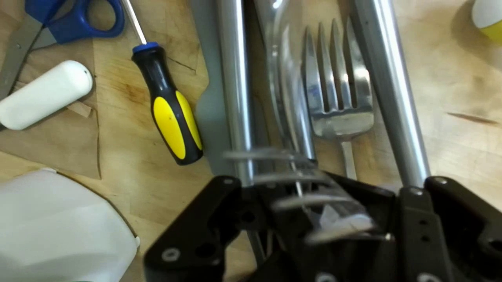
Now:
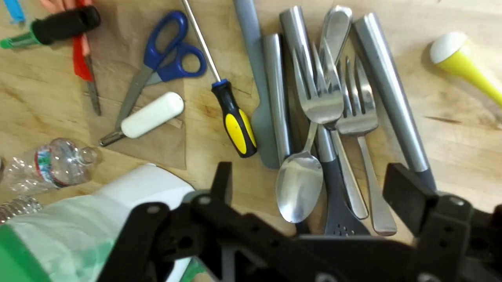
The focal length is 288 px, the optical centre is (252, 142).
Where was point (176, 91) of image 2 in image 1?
[81, 60]
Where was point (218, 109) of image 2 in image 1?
[145, 90]
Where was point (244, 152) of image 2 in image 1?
[182, 156]
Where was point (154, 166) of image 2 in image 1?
[53, 172]
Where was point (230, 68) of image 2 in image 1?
[164, 27]
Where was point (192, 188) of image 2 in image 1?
[110, 206]
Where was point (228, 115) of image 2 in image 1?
[158, 98]
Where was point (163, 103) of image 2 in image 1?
[59, 77]
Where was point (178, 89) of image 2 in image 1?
[85, 57]
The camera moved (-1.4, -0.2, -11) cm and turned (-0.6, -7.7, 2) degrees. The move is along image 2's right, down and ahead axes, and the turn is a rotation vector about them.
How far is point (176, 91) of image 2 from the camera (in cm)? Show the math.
In image 1: (81, 60)
Lens distortion: small
With the camera's turn undone = (81, 60) rotated by (0.6, 7.7, -2) degrees = (127, 67)
Disparity in x = 127 - 176 = -49 px
Pixels from centre = 127 - 252 = -125 px
Depth = (focal length * move right - pixels from centre * move ahead) / disparity = (288 * (-1.4) - (-125) * (-11)) / (-49) = (-403.2 - 1375) / (-49) = -1778.2 / (-49) = 36.3 cm
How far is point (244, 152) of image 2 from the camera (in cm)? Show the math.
In image 1: (182, 156)
Lens distortion: small
With the camera's turn undone = (182, 156) rotated by (0.6, 7.7, -2) degrees = (222, 154)
Disparity in x = 222 - 244 = -22 px
Pixels from centre = 222 - 252 = -30 px
Depth = (focal length * move right - pixels from centre * move ahead) / disparity = (288 * (-1.4) - (-30) * (-11)) / (-22) = (-403.2 - 330) / (-22) = -733.2 / (-22) = 33.3 cm
